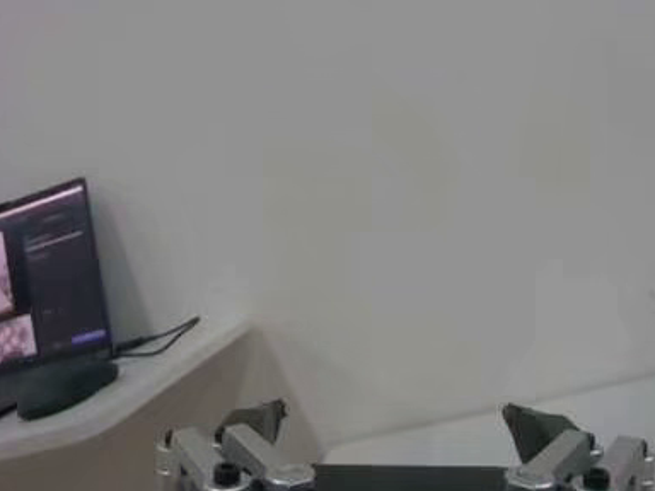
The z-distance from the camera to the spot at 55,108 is 87 centimetres.
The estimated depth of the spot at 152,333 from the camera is 86 centimetres.
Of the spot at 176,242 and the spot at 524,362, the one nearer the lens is the spot at 524,362.
